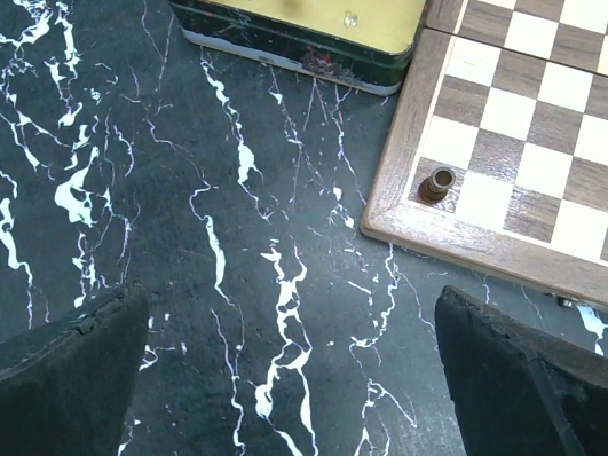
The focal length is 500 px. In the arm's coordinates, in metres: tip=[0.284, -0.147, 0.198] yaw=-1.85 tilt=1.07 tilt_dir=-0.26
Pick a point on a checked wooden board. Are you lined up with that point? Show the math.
Checked wooden board: at (598, 91)
Spot straight below the gripper: (305, 315)
Offset right in the picture ≈ 0.191 m
Offset up in the picture ≈ 0.142 m
Picture right, in the arm's axes = (cos(yaw), sin(yaw)) = (cos(-1.85), sin(-1.85)) = (-0.276, -0.961)
Picture up, in the arm's axes = (-sin(yaw), cos(yaw)) = (0.961, -0.276)
Move = offset right × picture right + offset up × picture up = 0.191 × (-0.276, -0.961) + 0.142 × (0.961, -0.276) = (0.084, -0.223) m
Target = tip + move = (0.284, -0.147) + (0.084, -0.223) = (0.368, -0.370) m
Distance to move = √(0.084² + (-0.223)²) = 0.238 m
Lined up (within 0.02 m)? 0.238 ≥ 0.02, so no
